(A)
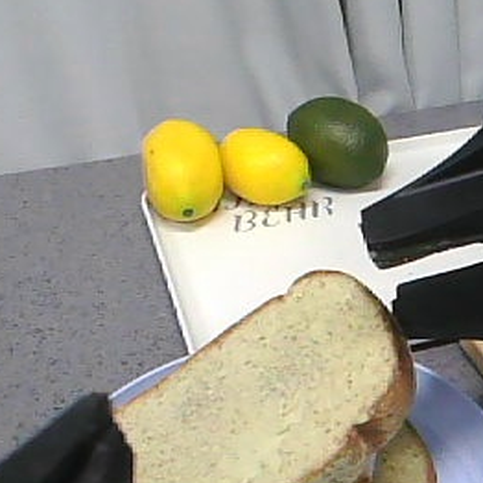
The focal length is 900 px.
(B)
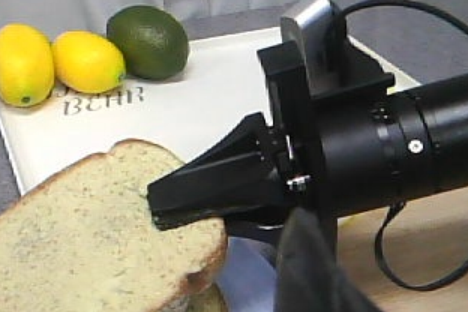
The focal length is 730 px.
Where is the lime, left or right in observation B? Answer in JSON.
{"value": "left"}
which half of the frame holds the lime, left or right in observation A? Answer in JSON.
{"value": "right"}
